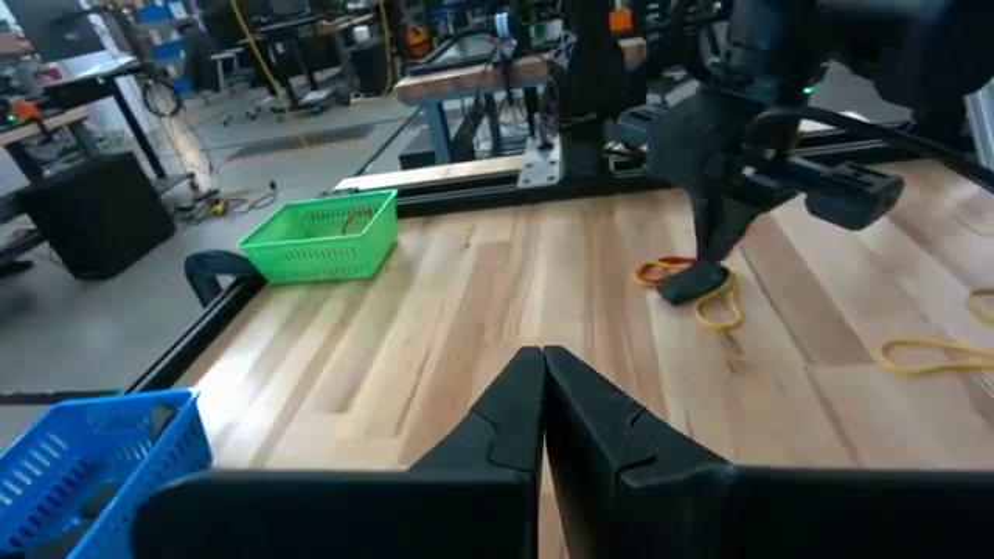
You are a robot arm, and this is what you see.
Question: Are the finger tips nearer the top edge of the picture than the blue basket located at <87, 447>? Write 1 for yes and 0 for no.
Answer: 1

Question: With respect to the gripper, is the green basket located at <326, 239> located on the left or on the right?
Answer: Left

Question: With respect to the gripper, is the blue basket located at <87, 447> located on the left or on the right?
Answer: Left

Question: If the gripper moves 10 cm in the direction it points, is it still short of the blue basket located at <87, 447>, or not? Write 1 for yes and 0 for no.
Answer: 1

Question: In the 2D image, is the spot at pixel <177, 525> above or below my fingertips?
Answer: Below

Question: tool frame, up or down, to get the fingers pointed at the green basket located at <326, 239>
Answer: Down

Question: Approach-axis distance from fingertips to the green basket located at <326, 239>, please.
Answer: 0.39 m

